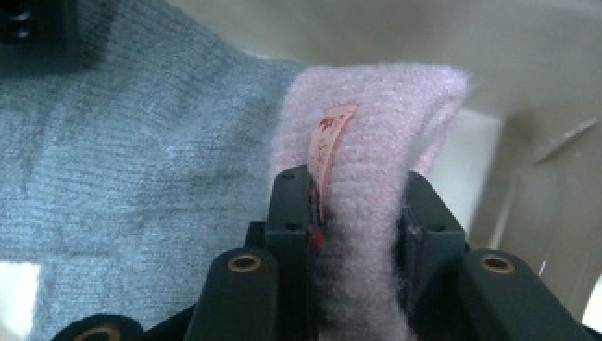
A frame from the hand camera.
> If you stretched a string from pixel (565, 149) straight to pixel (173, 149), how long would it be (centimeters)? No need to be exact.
13 cm.
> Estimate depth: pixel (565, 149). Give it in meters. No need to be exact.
0.14 m.
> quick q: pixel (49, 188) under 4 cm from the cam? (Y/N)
N.
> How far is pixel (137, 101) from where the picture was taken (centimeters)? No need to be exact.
10 cm.
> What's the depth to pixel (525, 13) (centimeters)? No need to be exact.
10 cm.
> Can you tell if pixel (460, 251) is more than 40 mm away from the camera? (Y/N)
Y.
